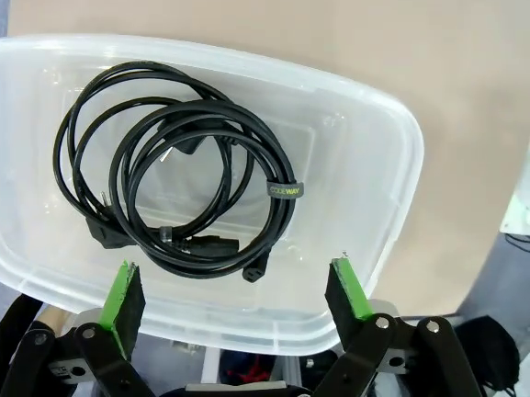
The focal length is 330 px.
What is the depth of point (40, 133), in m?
0.293
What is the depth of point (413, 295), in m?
0.366
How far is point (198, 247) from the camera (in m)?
0.297
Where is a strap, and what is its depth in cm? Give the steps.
Position in the image: (284, 188)
Edge pixels: (267, 191), (303, 191)
Size in the image = 303 - 267 = 36 px
Real size ≈ 2.9 cm
Distance = focal length * real size / size in the image = 330 * 2.9 / 36 = 26.6 cm
